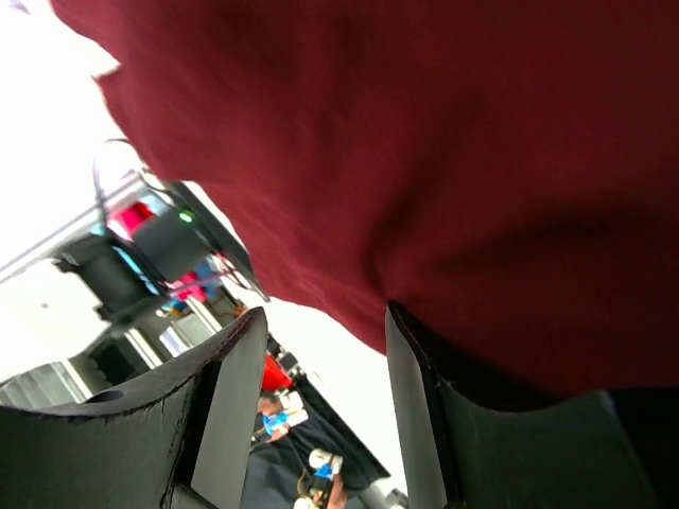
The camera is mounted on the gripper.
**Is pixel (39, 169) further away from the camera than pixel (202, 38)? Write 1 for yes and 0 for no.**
1

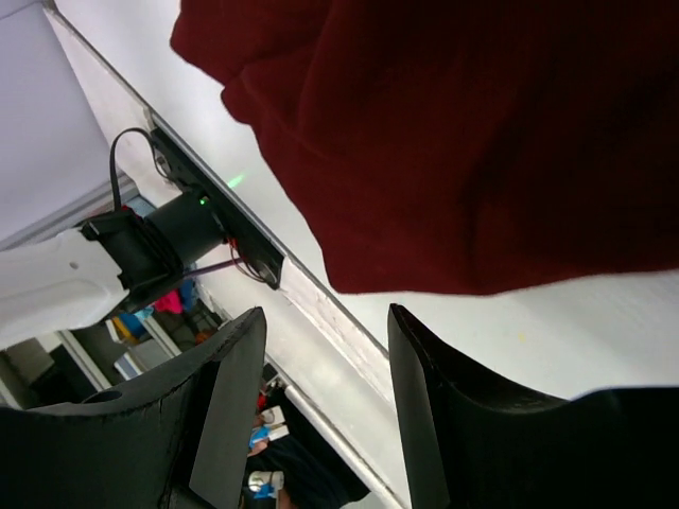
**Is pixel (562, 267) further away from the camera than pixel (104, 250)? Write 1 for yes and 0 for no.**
0

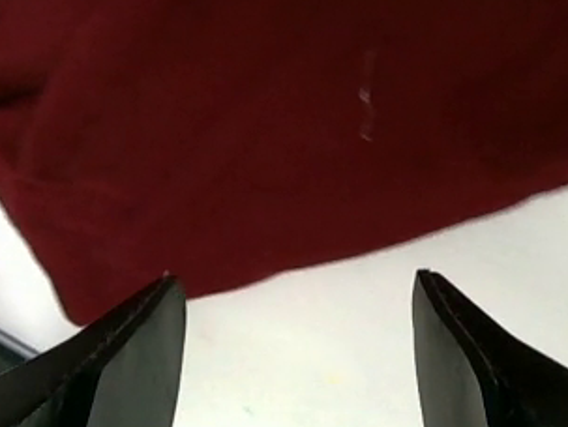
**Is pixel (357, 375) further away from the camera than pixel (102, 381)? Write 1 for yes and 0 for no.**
1

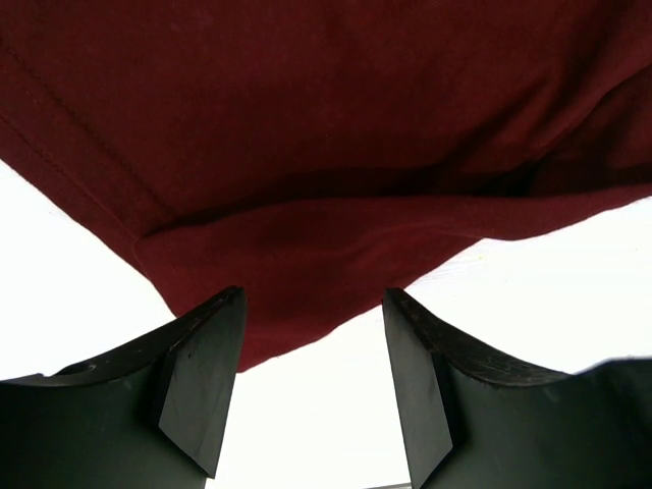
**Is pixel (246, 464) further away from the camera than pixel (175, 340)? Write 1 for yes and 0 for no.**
1

